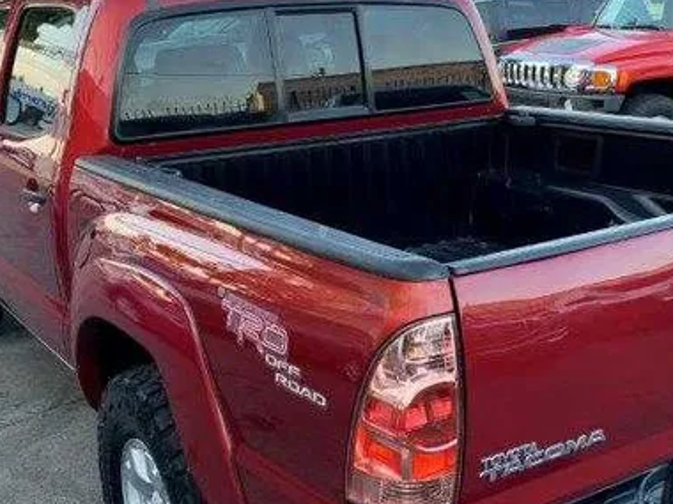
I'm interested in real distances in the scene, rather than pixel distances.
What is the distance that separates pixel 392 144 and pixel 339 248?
1918mm

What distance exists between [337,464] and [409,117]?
84.7 inches

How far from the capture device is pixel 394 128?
386 cm

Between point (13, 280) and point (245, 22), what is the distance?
1446mm

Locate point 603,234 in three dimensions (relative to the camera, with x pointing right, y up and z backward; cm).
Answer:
(56, 4, -206)

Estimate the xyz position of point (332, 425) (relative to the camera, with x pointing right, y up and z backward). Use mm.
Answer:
(-8, -347, -1985)

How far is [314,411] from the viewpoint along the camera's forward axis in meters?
2.02

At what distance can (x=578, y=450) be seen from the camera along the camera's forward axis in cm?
208

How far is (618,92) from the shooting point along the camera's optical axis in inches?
346

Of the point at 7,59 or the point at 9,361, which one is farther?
the point at 9,361

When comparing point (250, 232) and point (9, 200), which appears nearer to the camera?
point (250, 232)

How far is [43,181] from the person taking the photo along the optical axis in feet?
11.3

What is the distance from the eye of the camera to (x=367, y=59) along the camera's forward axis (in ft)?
12.4

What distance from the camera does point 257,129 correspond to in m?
3.57

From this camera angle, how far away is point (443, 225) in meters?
4.12

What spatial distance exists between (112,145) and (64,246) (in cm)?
38

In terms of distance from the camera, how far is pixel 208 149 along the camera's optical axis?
349cm

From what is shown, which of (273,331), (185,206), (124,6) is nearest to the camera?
(273,331)

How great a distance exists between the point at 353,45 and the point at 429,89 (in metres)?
0.39

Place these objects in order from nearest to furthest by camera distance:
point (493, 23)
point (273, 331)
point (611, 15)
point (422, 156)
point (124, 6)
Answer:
1. point (273, 331)
2. point (124, 6)
3. point (422, 156)
4. point (611, 15)
5. point (493, 23)

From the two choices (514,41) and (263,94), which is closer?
(263,94)

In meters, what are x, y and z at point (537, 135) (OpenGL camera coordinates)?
(0.82, 0.48, -4.01)

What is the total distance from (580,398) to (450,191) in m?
2.16
